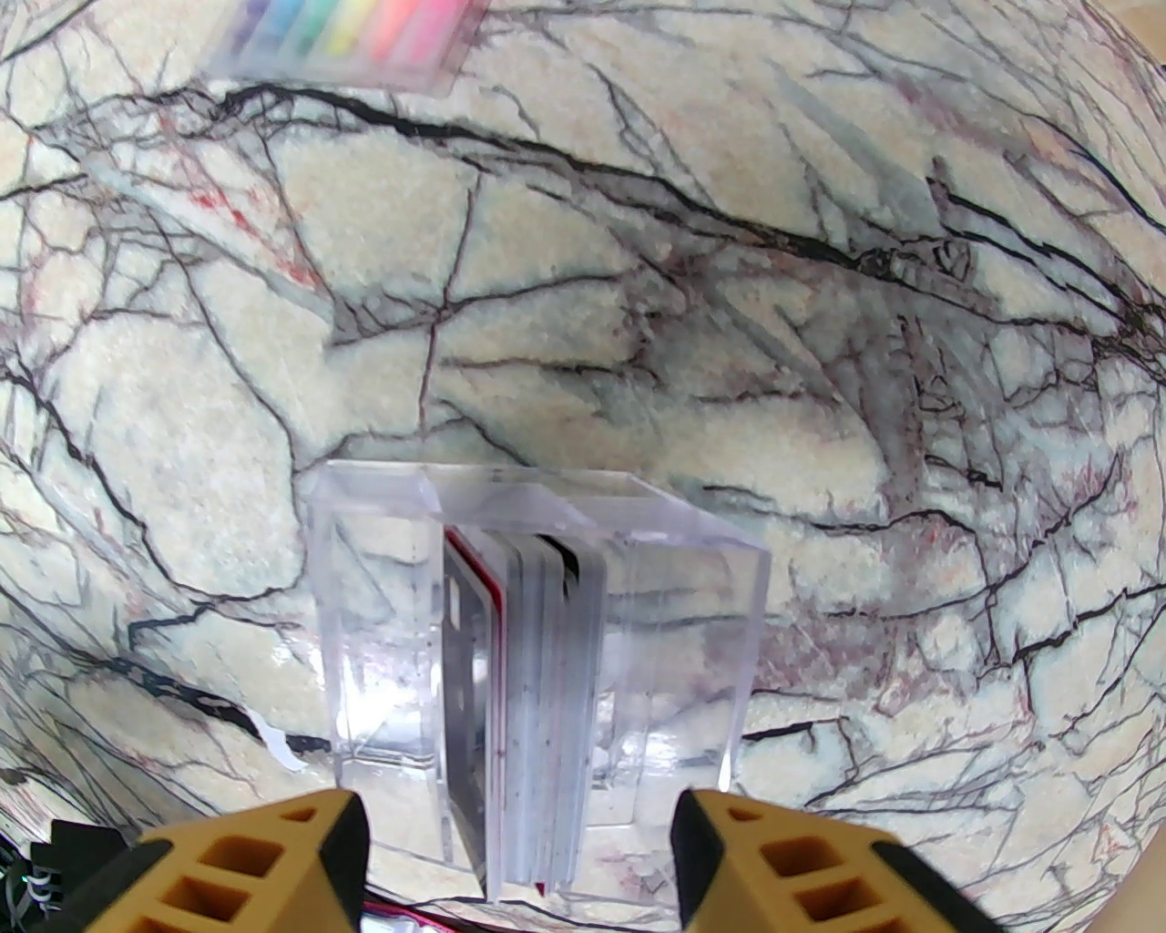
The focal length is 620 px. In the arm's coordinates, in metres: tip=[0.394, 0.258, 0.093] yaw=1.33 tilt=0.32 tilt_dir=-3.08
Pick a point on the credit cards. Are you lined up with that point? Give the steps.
Credit cards: pixel (547, 692)
Spot straight below the gripper: (549, 709)
Offset right in the image ≈ 0.000 m
Offset up in the image ≈ 0.004 m
Image right, in the arm's axes = (cos(yaw), sin(yaw)) = (cos(1.33), sin(1.33)) = (0.238, 0.971)
Image up, in the arm's axes = (-sin(yaw), cos(yaw)) = (-0.971, 0.238)
Move = offset right × image right + offset up × image up = 0.000 × (0.238, 0.971) + 0.004 × (-0.971, 0.238) = (-0.004, 0.001) m
Target = tip + move = (0.394, 0.258) + (-0.004, 0.001) = (0.390, 0.259) m
Length of the move = √((-0.004)² + 0.001²) = 0.004 m
Lined up (within 0.02 m)? 0.004 < 0.02, so yes
